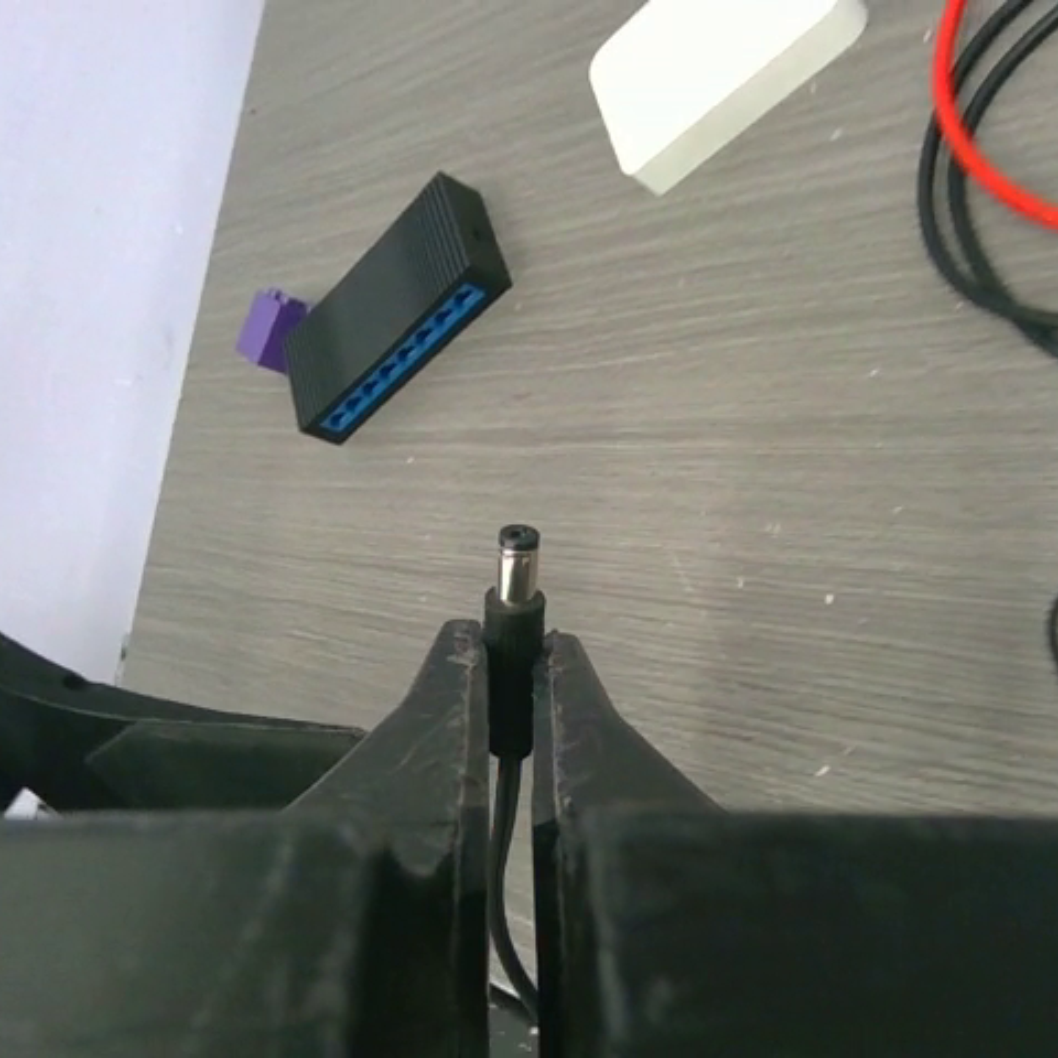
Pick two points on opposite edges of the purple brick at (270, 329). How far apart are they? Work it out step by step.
Real size: about 4.2 cm
Edge pixels: (257, 365), (284, 295)
Apparent size = sqrt((284 - 257)^2 + (365 - 295)^2) = 75 px
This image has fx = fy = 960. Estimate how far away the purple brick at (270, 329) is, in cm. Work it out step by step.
Depth = focal length * real size / apparent size = 960 * 4.2 / 75 = 53.8 cm
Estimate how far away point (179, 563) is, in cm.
62.6
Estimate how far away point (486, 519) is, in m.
0.437
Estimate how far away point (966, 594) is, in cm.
28.8
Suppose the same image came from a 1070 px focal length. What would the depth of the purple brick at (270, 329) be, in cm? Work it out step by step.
Depth = focal length * real size / apparent size = 1070 * 4.2 / 75 = 59.9 cm
